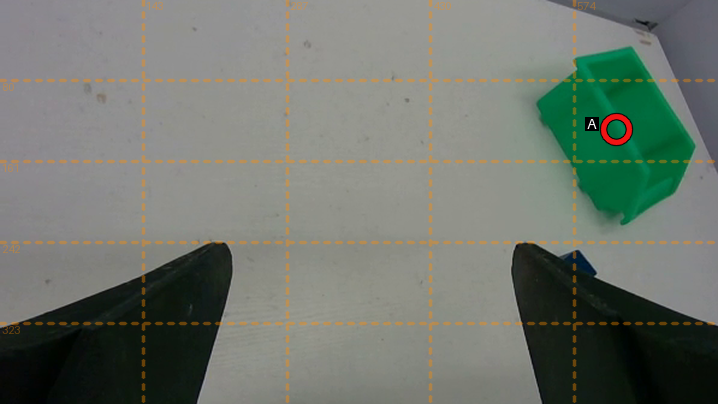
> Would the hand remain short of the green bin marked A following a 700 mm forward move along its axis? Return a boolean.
false
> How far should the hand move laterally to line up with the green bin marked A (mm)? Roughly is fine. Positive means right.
246
